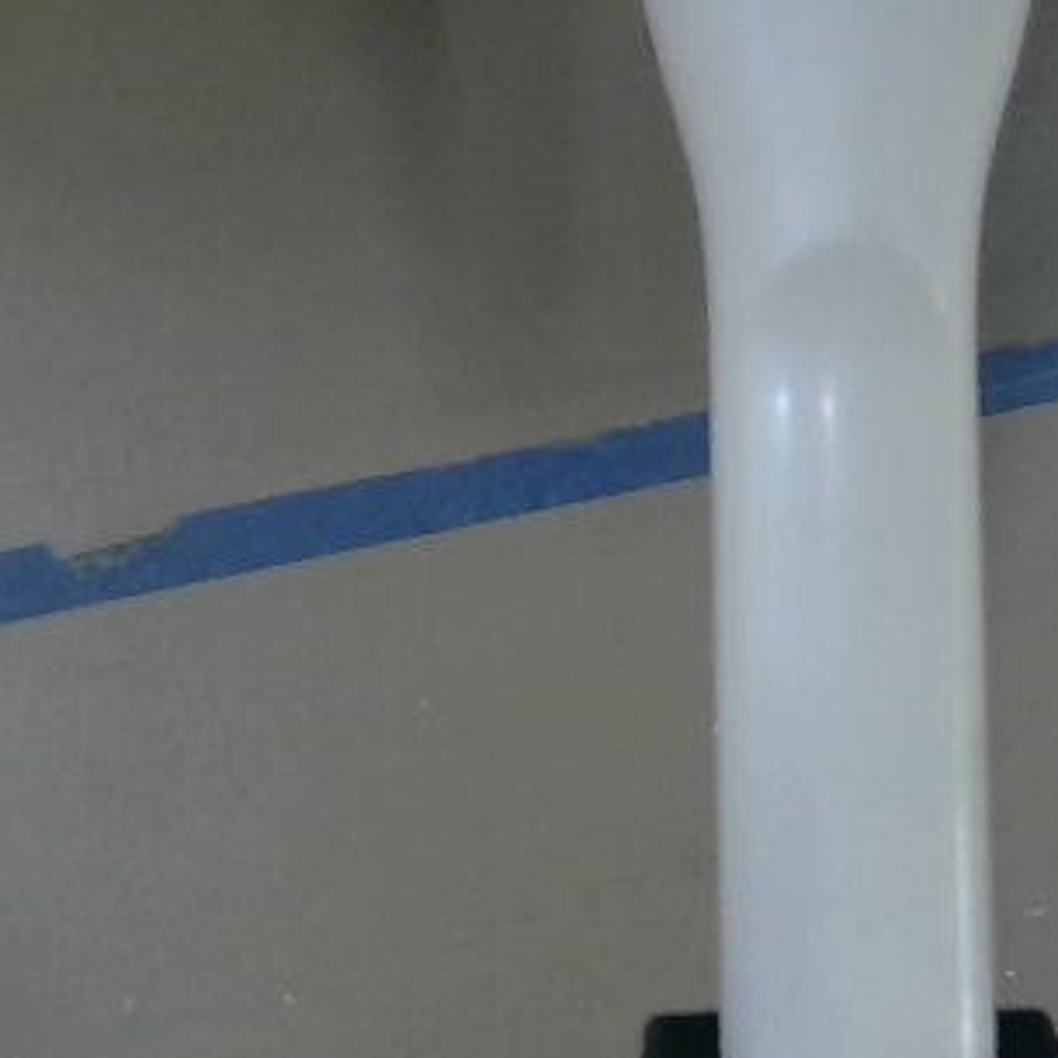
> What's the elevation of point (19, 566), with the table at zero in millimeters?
0 mm
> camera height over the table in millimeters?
211 mm
